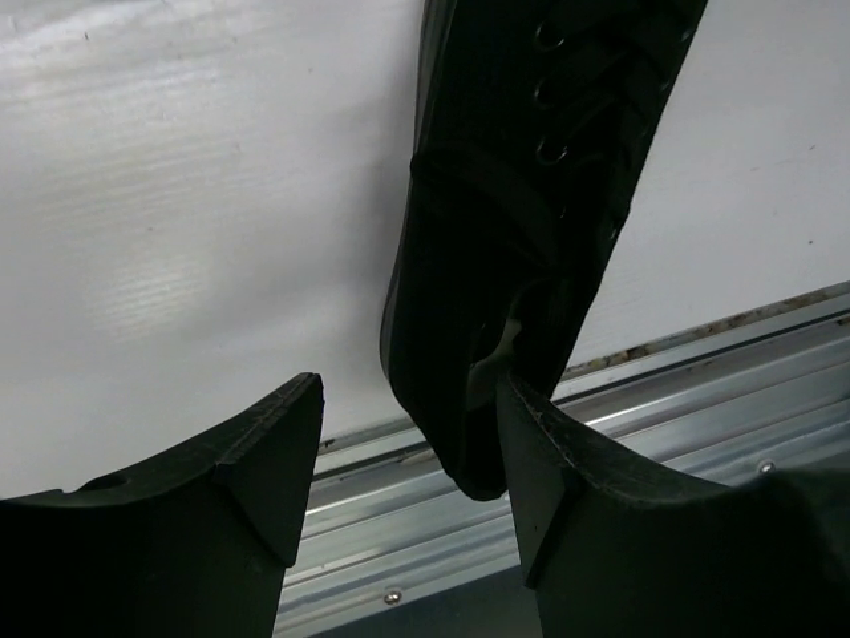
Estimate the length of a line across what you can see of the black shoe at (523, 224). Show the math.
Physical size: about 6.8 cm
Edge pixels: (410, 182), (608, 256)
Size in pixels = sqrt((608 - 410)^2 + (256 - 182)^2) = 211 px
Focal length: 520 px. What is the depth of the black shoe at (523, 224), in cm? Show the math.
Depth = focal length * physical size / size in pixels = 520 * 6.8 / 211 = 16.8 cm
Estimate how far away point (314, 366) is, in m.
0.229
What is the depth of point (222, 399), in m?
0.226
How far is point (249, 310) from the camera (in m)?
0.212
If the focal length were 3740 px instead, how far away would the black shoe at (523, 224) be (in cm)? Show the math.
Depth = focal length * physical size / size in pixels = 3740 * 6.8 / 211 = 120.5 cm
